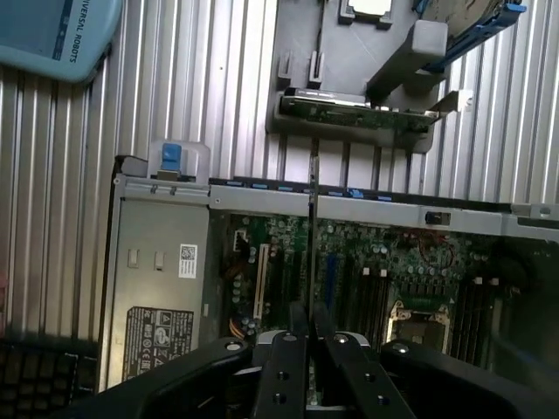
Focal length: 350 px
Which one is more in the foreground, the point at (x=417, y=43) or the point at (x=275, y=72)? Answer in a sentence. Between the point at (x=417, y=43) and the point at (x=275, y=72), the one more in the foreground is the point at (x=417, y=43).
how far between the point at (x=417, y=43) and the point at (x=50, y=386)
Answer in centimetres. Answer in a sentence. The 3D distance between the point at (x=417, y=43) and the point at (x=50, y=386) comes to 52.7 cm.
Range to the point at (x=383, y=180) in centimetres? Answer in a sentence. The point at (x=383, y=180) lies at roughly 43.1 cm from the camera.
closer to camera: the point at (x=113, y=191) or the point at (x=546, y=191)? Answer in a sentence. In this photo, of the point at (x=113, y=191) and the point at (x=546, y=191), the one closer to the camera is the point at (x=113, y=191).
